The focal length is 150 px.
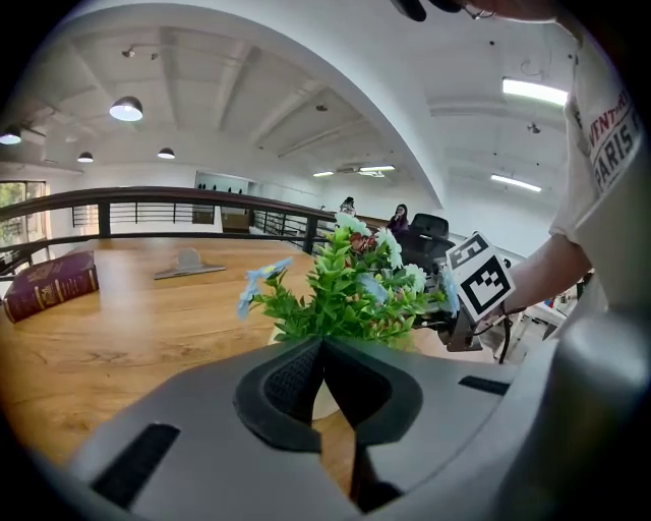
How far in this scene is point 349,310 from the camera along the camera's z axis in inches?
4.37

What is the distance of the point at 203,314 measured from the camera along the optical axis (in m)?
0.206

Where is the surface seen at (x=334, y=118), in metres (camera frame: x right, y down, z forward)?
(0.277, -3.346, 2.831)

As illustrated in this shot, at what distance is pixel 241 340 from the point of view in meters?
0.186

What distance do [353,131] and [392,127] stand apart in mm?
2546

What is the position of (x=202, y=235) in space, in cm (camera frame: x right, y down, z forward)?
(-62.4, -13.4, 68.1)

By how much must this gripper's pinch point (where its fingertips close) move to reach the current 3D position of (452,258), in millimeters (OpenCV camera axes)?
(158, -56, 53)

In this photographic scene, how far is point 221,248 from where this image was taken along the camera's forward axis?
53.8cm

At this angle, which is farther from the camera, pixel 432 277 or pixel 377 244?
pixel 432 277

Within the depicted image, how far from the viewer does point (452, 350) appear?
16.4 centimetres

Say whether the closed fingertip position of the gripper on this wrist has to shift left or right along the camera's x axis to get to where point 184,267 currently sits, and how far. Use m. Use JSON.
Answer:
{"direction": "left", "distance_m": 0.344}

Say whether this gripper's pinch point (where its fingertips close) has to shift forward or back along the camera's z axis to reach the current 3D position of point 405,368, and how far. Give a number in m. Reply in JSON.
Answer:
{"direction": "back", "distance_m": 0.056}

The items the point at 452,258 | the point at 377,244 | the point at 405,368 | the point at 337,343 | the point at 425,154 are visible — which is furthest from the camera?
the point at 425,154

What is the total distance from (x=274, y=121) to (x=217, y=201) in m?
4.418

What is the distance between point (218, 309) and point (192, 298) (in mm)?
63

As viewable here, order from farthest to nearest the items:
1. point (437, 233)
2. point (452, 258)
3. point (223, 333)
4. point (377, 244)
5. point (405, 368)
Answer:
1. point (437, 233)
2. point (223, 333)
3. point (452, 258)
4. point (377, 244)
5. point (405, 368)

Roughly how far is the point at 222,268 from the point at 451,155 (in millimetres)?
5003

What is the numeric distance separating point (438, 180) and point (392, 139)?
7.415 feet

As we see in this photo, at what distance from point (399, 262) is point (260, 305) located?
9.85 inches

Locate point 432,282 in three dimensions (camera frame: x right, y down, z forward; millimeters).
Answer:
(163, 31, 197)

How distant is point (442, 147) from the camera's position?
2.559 meters

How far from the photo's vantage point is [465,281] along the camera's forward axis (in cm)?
13.0

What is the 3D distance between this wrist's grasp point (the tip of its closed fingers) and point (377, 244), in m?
0.075

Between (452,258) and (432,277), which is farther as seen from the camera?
(432,277)

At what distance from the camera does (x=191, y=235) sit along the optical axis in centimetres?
63.9

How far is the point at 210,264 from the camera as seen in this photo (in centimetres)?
37.7

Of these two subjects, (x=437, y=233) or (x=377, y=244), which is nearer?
(x=377, y=244)
